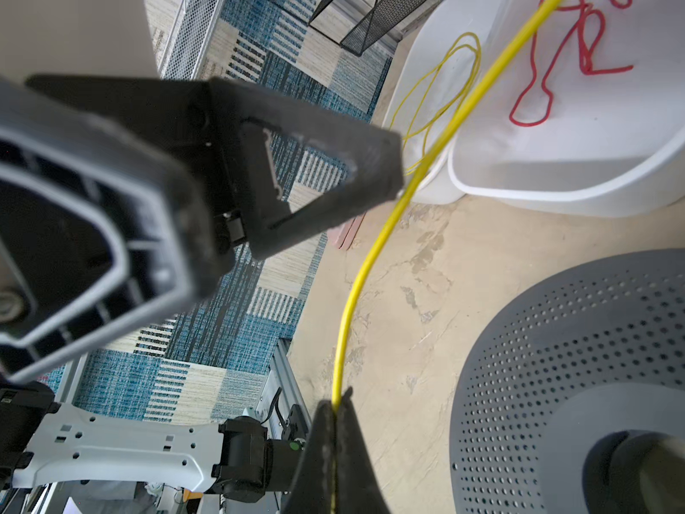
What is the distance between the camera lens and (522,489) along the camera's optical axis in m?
0.153

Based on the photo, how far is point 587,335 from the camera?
14.8 centimetres

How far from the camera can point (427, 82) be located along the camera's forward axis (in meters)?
0.416

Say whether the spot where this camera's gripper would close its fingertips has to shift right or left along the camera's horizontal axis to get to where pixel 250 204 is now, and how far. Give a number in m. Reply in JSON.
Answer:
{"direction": "left", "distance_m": 0.033}

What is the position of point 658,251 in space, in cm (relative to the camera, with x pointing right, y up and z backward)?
(14.2, 0.3, -13.5)

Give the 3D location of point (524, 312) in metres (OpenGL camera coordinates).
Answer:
(0.108, -0.031, -0.176)

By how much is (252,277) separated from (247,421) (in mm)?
321

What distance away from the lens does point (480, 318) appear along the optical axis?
0.909 feet

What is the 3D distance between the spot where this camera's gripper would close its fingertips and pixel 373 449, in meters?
0.303

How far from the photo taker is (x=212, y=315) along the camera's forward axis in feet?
2.206

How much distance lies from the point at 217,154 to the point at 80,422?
0.394 m

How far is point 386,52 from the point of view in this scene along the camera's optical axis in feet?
2.273

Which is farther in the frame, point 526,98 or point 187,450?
point 187,450

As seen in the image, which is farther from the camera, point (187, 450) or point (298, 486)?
point (187, 450)

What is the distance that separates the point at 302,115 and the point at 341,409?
0.082 metres

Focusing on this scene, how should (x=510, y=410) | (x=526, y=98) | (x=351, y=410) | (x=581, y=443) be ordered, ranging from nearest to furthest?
1. (x=351, y=410)
2. (x=581, y=443)
3. (x=510, y=410)
4. (x=526, y=98)

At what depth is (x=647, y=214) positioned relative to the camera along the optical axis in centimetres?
19.5

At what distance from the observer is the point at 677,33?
0.204 m

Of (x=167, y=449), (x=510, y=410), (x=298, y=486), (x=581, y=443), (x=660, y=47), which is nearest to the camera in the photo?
(x=298, y=486)

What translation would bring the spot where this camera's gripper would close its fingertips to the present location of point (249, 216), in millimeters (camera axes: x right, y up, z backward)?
(-35, 65, -24)

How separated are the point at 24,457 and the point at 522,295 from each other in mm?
468

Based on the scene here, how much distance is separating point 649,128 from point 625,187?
93 mm

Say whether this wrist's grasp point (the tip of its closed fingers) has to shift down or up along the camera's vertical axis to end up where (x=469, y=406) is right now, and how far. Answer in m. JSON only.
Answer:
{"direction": "down", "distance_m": 0.041}

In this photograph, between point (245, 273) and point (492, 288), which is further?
point (245, 273)

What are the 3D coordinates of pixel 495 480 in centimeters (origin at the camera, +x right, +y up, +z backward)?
(8.6, -11.8, -16.7)

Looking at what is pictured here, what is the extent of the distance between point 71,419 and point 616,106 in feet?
1.960

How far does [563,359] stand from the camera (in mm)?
154
